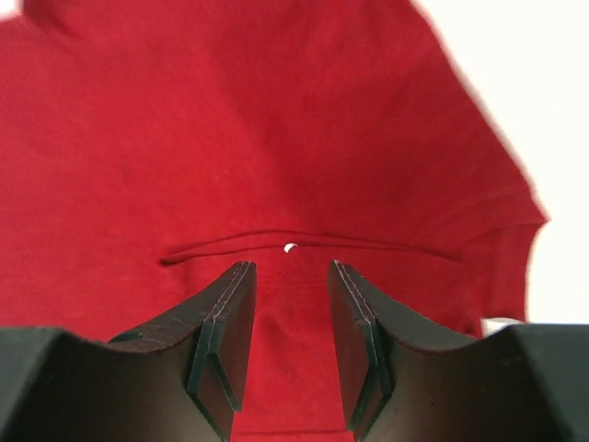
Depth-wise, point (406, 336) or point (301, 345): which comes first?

point (406, 336)

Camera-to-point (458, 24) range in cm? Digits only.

18.1

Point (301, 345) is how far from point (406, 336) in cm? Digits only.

16.4

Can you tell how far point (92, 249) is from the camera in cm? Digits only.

21.5

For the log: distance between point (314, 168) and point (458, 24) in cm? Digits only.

10.3

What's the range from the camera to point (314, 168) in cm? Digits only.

19.8

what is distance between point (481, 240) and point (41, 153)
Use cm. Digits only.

25.4

